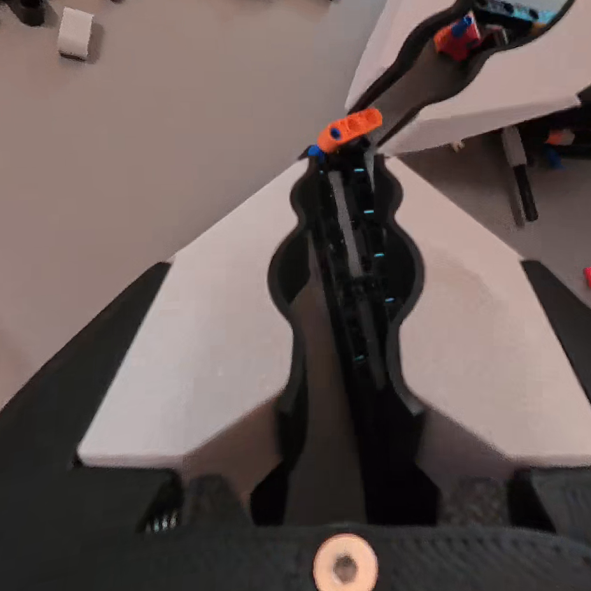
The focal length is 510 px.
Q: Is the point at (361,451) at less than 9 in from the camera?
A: yes
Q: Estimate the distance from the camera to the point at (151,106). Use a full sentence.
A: Measured from the camera, the point at (151,106) is 6.5 in away.
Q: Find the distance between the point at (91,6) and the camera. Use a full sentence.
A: The camera sees the point at (91,6) at a depth of 6.3 in.
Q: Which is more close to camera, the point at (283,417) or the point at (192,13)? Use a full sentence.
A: When the point at (283,417) and the point at (192,13) are compared by distance to the camera, the closer is the point at (283,417).
